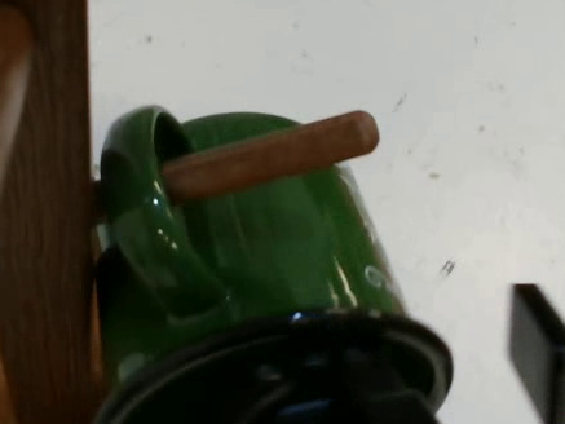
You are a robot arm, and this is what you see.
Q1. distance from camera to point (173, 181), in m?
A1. ~0.165 meters

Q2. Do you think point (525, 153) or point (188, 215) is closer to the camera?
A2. point (188, 215)

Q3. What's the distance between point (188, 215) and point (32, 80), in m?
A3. ~0.052 meters

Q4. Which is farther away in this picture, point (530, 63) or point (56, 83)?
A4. point (530, 63)

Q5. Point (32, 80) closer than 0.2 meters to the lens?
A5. yes

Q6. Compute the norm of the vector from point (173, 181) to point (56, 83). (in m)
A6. ~0.043 meters

